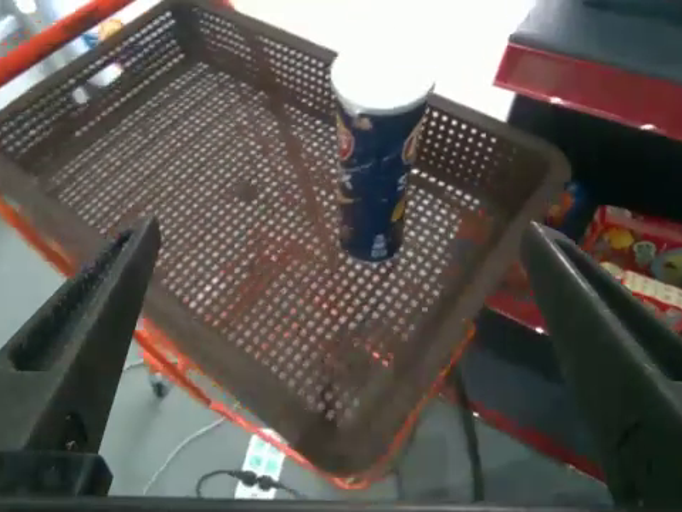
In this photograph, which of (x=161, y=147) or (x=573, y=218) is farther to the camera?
(x=573, y=218)

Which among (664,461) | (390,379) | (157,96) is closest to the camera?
(664,461)

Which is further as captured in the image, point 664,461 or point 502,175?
point 502,175

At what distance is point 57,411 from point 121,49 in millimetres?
584

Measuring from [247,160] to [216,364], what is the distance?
0.899ft

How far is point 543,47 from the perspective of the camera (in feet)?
1.433

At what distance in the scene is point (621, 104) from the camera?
431mm

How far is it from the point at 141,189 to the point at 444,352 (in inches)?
14.73

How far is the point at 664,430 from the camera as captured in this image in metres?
0.079

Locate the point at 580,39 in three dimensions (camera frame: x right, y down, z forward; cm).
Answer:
(21.4, -19.5, 43.6)

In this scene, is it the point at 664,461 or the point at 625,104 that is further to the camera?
the point at 625,104

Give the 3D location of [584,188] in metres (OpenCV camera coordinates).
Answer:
(0.394, -0.110, 0.788)

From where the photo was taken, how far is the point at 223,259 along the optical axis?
468 mm

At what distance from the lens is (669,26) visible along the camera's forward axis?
0.444 meters

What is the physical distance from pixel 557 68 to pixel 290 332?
0.342 m

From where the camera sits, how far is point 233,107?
56.9cm

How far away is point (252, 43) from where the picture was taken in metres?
0.561

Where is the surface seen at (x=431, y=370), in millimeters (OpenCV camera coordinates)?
(62, 79, 326)

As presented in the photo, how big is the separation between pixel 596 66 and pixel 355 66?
9.80 inches

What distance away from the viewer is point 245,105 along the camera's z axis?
1.871 ft

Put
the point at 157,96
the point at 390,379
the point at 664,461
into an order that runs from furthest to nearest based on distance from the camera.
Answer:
the point at 157,96 → the point at 390,379 → the point at 664,461

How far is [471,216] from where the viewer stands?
49.2cm

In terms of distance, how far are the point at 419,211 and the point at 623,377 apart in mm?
412
